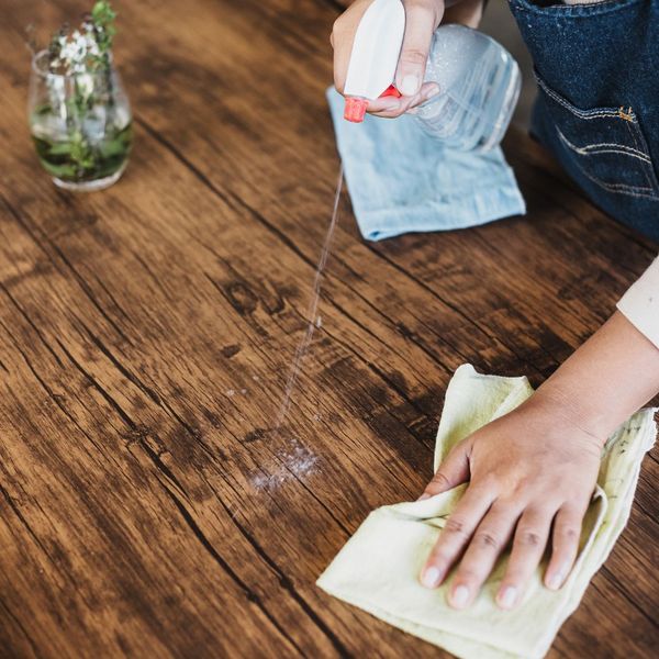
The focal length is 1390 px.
> How far do you reckon the clear glass jar located at (79, 125) is from the light blue cloth located at (417, 177), in inches?
I'd say 12 in.
> need distance the surface at (99, 283) to the surface at (305, 372)
Use inches.
Roughly 7 in.
> In this picture, how far from the camera is the surface at (305, 372), in inches?
The depth is 40 in.
